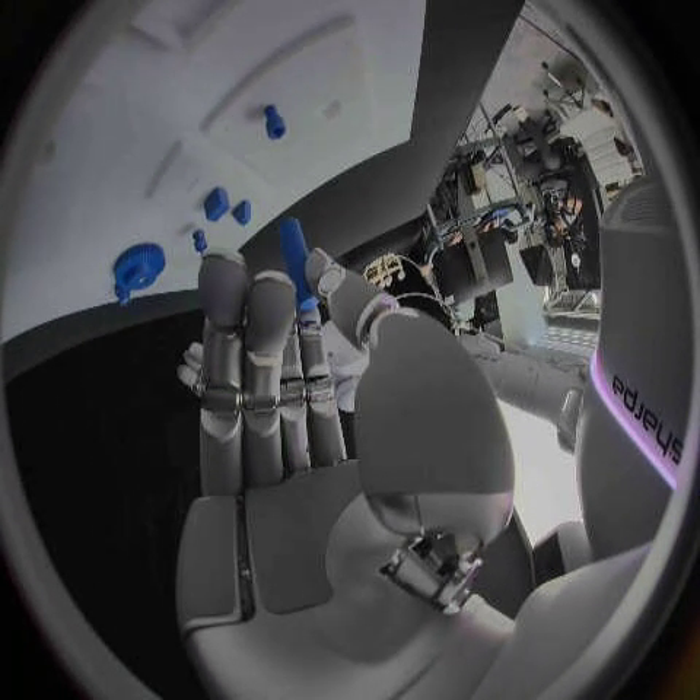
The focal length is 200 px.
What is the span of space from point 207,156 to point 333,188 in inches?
7.42

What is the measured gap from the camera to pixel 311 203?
26.8cm

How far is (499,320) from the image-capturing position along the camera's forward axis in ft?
9.066

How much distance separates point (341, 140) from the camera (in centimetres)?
16.0

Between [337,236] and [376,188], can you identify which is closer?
[376,188]

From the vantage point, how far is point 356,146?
0.178 m

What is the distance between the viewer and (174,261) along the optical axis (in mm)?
190

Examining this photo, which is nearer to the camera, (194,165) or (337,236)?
(194,165)

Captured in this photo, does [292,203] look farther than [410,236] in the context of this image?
No

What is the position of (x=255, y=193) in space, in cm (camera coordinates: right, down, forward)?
(-9.8, -14.0, 18.0)

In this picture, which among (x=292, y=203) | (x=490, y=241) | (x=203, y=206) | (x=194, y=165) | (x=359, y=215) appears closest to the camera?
(x=194, y=165)

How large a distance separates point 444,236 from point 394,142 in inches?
47.71

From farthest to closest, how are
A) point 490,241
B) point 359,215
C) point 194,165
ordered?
point 490,241
point 359,215
point 194,165

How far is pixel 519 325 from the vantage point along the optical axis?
8.319 feet

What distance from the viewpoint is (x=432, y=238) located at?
3.833ft

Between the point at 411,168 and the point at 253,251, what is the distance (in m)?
0.307

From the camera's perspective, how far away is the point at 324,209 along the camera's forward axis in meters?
0.308

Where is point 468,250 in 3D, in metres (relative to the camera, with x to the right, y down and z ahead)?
(0.783, -0.499, 1.029)

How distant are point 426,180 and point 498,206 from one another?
96.3 centimetres

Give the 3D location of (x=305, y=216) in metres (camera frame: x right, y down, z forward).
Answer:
(-0.066, -0.181, 0.302)

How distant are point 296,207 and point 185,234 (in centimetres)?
15.9

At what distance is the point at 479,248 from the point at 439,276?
311 mm

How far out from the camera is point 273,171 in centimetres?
16.3
